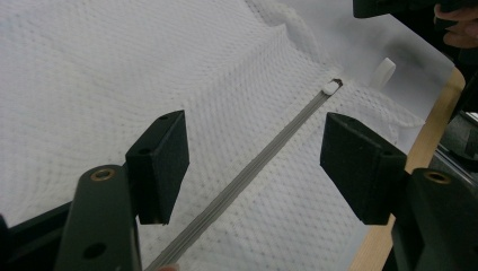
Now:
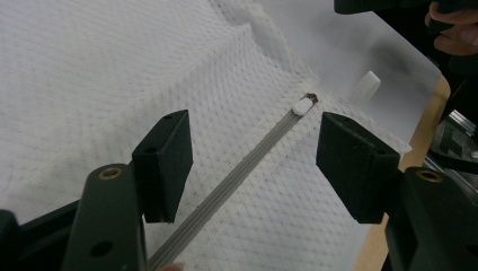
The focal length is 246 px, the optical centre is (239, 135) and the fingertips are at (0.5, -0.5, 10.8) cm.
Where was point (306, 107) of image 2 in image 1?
[333, 88]
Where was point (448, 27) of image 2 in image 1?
[452, 24]
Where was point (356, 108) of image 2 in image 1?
[376, 90]
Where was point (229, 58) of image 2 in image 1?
[268, 52]
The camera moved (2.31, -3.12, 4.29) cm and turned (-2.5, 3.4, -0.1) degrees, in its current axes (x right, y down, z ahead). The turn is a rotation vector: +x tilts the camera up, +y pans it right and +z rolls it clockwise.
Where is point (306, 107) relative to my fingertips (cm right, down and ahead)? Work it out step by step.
Same point in image 1: (333, 88)
Lens distortion: small
With the camera's turn undone = (333, 88) rotated by (2.5, -3.4, 0.1) degrees = (317, 78)
Disparity in y = 78 - 107 = -29 px
Pixels from centre = 78 - 135 = -57 px
Depth = (focal length * move down - pixels from centre * move ahead) / disparity = (246 * (-3.12) - (-57) * 4.29) / (-29) = (-767.52 - (-244.53)) / (-29) = -522.99 / (-29) = 18.0 cm
Right of the camera = (x - centre x) * depth / focal length = (306 - 239) * 18.0 / 246 = 4.9 cm
Down from the camera = (y - centre y) * depth / focal length = (107 - 135) * 18.0 / 246 = -2.0 cm
Offset = (right, down, depth) - fingertips = (4.9, -2.0, 18.0) - (0.5, -0.5, 10.8) = (4.4, -1.5, 7.2) cm
Between the fingers? no
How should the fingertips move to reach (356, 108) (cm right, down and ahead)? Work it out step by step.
Same point in image 1: (376, 90)
Lens distortion: small
With the camera's turn undone = (376, 90) rotated by (2.5, -3.4, 0.1) degrees = (359, 81)
Disparity in y = 81 - 108 = -27 px
Pixels from centre = 81 - 135 = -54 px
Depth = (focal length * move down - pixels from centre * move ahead) / disparity = (246 * (-3.12) - (-54) * 4.29) / (-27) = (-767.52 - (-231.66)) / (-27) = -535.86 / (-27) = 19.8 cm
Right of the camera = (x - centre x) * depth / focal length = (356 - 239) * 19.8 / 246 = 9.4 cm
Down from the camera = (y - centre y) * depth / focal length = (108 - 135) * 19.8 / 246 = -2.2 cm
Offset = (right, down, depth) - fingertips = (9.4, -2.2, 19.8) - (0.5, -0.5, 10.8) = (8.9, -1.7, 9.0) cm
Between the fingers? no
